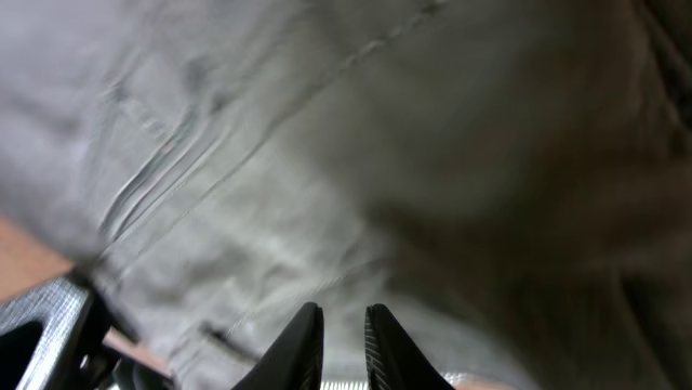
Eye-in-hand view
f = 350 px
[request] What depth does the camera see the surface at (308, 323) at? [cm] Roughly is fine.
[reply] About 8 cm from the camera.
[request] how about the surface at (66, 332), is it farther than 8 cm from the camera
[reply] Yes.
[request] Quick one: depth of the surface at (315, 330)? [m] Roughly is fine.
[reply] Looks like 0.08 m.
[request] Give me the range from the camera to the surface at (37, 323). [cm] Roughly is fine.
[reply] 14 cm from the camera.
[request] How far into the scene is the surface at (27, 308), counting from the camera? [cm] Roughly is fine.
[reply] 14 cm.
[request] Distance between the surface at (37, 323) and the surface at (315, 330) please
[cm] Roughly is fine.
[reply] ~13 cm
